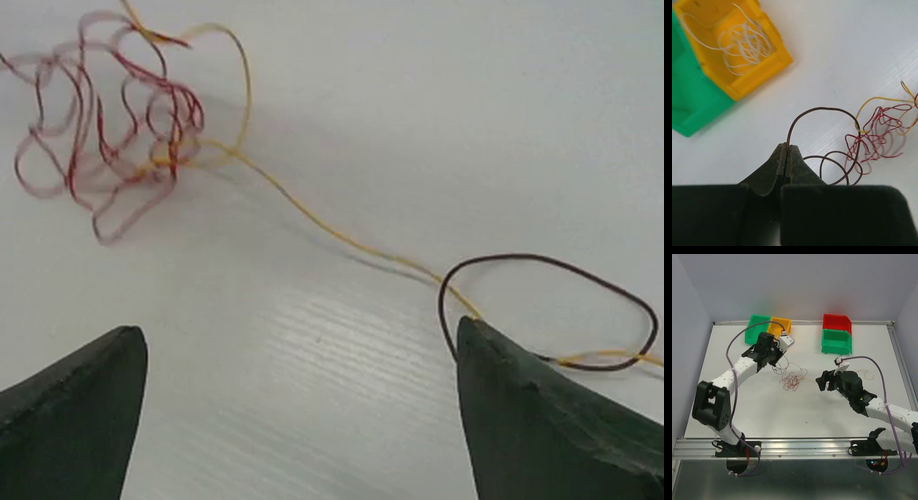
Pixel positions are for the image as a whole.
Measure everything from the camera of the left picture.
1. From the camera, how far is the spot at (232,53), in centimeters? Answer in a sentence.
The spot at (232,53) is at a depth of 33.6 centimeters.
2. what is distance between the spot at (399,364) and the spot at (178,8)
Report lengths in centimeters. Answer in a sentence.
Going straight from the spot at (399,364) to the spot at (178,8) covers 21.8 centimeters.
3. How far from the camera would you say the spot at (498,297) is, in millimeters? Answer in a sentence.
Seen from the camera, the spot at (498,297) lies at a depth of 265 millimeters.
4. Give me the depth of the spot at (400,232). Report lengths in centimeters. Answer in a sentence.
The camera is separated from the spot at (400,232) by 28.3 centimeters.
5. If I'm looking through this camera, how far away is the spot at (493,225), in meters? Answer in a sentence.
Relative to the camera, the spot at (493,225) sits at a depth of 0.275 meters.
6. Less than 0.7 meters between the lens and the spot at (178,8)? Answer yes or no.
yes
